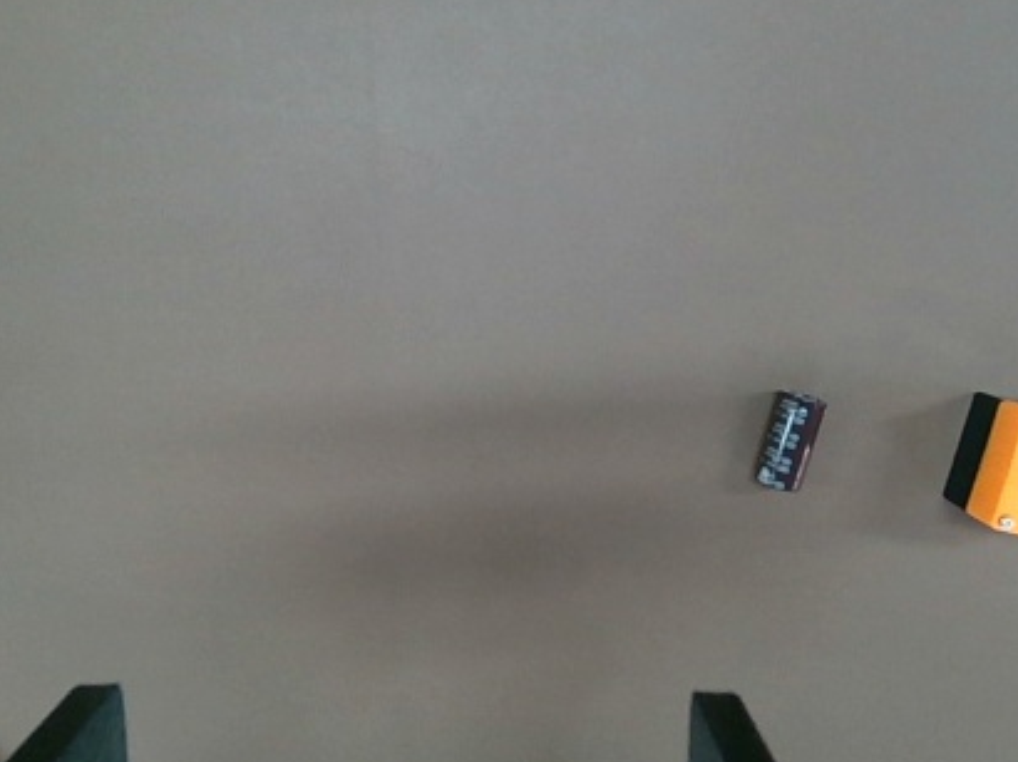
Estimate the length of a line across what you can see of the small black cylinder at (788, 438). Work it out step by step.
Real size ≈ 6.5 cm
Endpoints: (775, 490), (801, 392)
Apparent size = sqrt((801 - 775)^2 + (490 - 392)^2) = 101 px
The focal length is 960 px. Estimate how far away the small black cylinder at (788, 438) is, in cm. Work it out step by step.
Depth = focal length * real size / apparent size = 960 * 6.5 / 101 = 61.8 cm
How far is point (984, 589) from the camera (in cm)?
65.7
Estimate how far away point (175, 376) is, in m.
0.62
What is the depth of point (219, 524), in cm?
64.0
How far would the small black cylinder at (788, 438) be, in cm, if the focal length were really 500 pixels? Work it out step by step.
Depth = focal length * real size / apparent size = 500 * 6.5 / 101 = 32.2 cm
